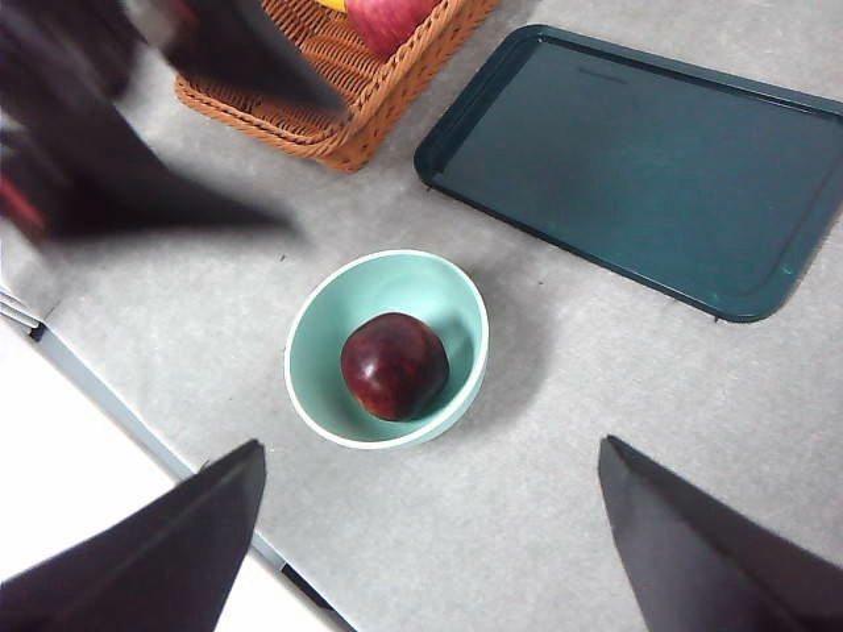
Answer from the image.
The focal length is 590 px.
To reach the tray at pixel x=632, y=158, which way would the basket at pixel x=374, y=115 need to slide across the image, right or left?
[A] left
[B] right
-> B
Is the plum at pixel x=393, y=365 over 4 centimetres wide?
[A] No
[B] Yes
-> B
To reach the tray at pixel x=632, y=158, which way would the bowl at pixel x=383, y=282 need to slide across the image, right or left?
[A] right
[B] left
-> A
From the camera's view, to reach the tray at pixel x=632, y=158, which way must the plum at pixel x=393, y=365 travel horizontally?
[A] left
[B] right
-> B
Please state whether the tray at pixel x=632, y=158 is down or up from the plum at pixel x=393, y=365 in the image frame.
[A] up
[B] down
-> A
With respect to the image's vertical axis, is the tray at pixel x=632, y=158 displaced down or up from the bowl at pixel x=383, y=282?
[A] up
[B] down
-> A
